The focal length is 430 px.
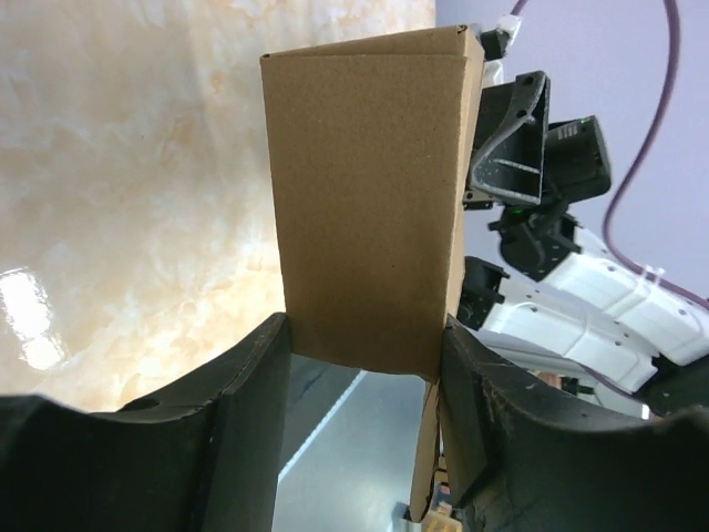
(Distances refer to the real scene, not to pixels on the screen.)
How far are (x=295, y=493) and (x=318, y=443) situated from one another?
0.055m

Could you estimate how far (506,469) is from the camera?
76 mm

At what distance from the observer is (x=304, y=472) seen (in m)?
0.456

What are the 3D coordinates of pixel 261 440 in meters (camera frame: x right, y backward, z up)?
(-0.025, -0.108, -0.044)

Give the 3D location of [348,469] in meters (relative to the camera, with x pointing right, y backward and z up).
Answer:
(-0.015, -0.560, -0.264)

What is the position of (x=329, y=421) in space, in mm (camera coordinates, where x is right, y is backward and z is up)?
(-35, -496, -178)

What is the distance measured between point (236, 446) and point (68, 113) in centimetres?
20.6

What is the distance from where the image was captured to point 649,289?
0.451 m

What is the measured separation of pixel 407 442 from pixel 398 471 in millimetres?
52

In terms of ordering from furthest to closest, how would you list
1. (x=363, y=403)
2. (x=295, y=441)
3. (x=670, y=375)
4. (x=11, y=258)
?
1. (x=363, y=403)
2. (x=670, y=375)
3. (x=295, y=441)
4. (x=11, y=258)

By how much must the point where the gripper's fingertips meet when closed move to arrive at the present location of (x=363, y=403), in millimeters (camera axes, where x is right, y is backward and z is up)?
(4, -432, -165)

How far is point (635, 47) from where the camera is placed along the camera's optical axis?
63.7cm

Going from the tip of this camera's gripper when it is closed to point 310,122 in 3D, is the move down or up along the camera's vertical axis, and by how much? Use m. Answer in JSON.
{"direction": "up", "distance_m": 0.055}

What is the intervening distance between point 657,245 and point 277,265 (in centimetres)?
65.6

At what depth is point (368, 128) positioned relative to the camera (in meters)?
0.105

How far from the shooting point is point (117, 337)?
0.251 metres

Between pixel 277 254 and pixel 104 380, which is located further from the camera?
pixel 277 254

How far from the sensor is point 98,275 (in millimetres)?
235

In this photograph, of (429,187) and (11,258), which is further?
(11,258)

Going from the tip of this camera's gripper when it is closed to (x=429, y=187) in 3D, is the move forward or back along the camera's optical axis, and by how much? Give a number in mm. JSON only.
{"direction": "back", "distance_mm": 42}

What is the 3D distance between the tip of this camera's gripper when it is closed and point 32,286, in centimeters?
16.9

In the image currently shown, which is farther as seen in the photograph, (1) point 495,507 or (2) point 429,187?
(2) point 429,187

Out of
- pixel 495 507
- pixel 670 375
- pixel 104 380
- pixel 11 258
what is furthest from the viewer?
pixel 670 375

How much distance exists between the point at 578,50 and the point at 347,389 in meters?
0.621

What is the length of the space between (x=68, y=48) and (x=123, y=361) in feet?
0.557

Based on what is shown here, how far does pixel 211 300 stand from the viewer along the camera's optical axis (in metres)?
0.316

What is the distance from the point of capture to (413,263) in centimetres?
11.7
